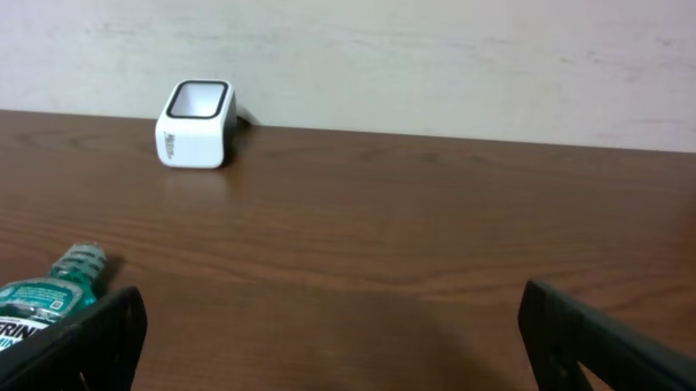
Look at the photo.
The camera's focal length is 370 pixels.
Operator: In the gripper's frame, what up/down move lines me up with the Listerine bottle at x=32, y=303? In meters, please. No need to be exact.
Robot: Down: 0.10m
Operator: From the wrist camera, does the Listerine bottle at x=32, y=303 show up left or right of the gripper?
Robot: Left
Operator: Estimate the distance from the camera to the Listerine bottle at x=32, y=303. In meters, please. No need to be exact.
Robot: 0.24m
